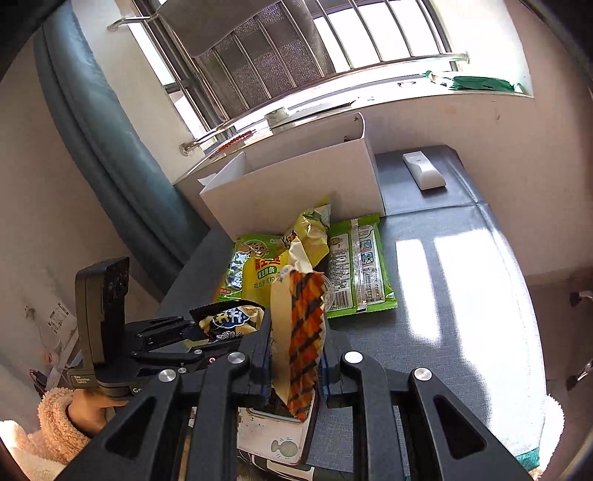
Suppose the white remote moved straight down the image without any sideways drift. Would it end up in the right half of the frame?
yes
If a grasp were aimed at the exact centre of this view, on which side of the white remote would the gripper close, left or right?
left
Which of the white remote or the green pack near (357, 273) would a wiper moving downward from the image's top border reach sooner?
the white remote
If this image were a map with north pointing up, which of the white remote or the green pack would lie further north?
the white remote
